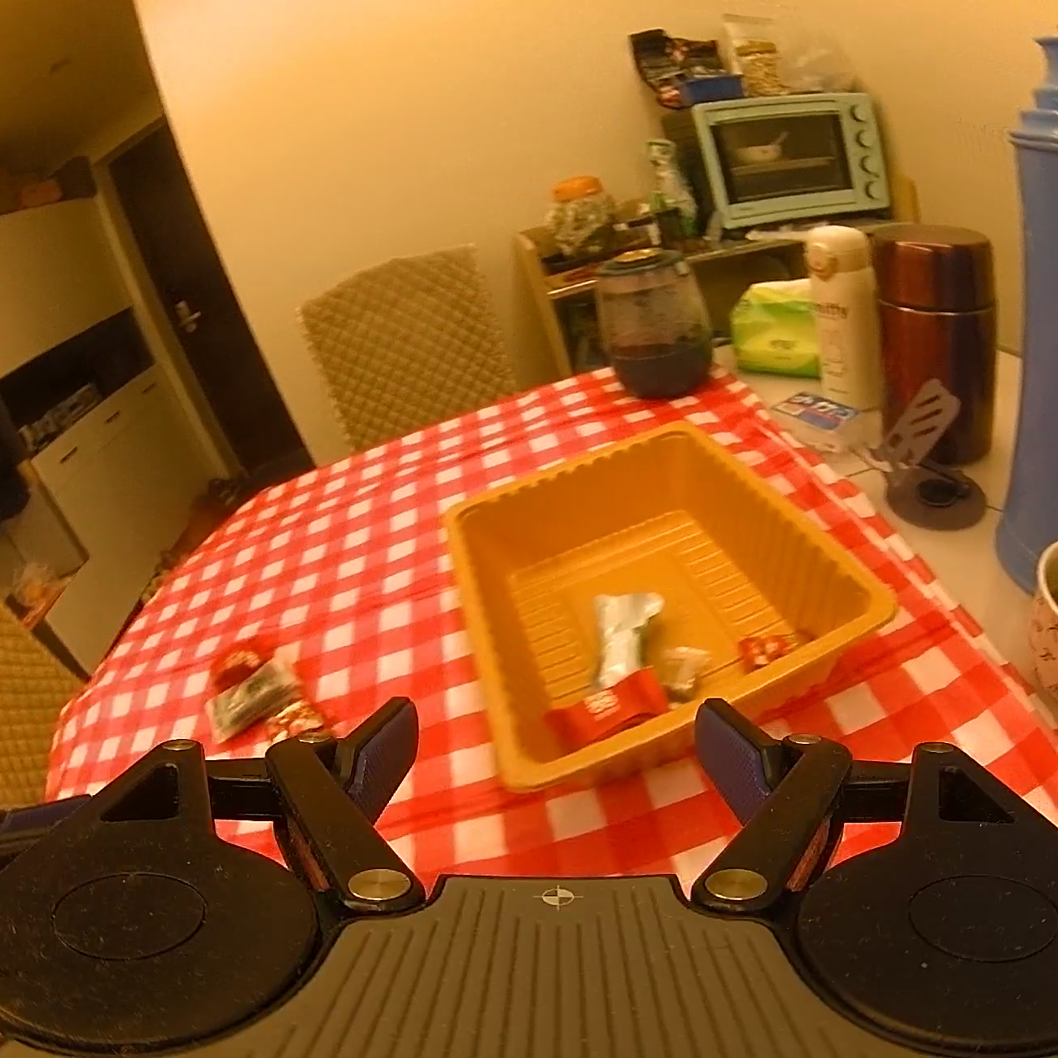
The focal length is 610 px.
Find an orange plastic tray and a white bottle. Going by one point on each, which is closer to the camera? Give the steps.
Orange plastic tray: pixel (868, 615), depth: about 27.1 cm
White bottle: pixel (844, 326), depth: about 49.9 cm
Comparison: 27.1 < 49.9
Closer to the camera: orange plastic tray
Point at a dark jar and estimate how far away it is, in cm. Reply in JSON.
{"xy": [653, 326], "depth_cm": 62.1}
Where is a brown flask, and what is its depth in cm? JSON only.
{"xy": [937, 326], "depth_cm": 38.3}
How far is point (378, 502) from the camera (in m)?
0.660
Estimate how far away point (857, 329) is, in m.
0.496
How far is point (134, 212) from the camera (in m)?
2.255
